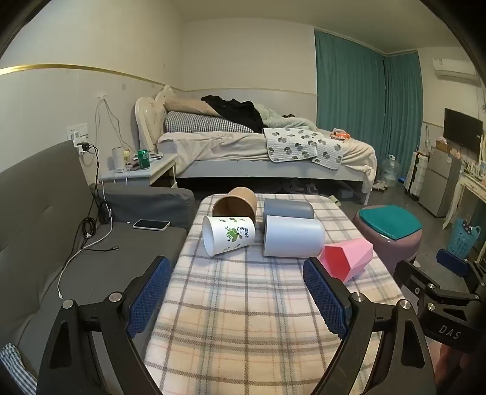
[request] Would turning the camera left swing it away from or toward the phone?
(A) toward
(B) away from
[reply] (A) toward
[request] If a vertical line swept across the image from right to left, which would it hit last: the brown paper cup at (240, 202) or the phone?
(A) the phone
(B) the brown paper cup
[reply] (A) the phone
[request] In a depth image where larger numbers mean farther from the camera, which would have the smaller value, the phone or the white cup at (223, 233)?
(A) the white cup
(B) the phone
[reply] (A) the white cup
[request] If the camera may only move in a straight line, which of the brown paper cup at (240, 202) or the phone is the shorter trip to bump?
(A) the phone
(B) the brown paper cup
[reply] (B) the brown paper cup
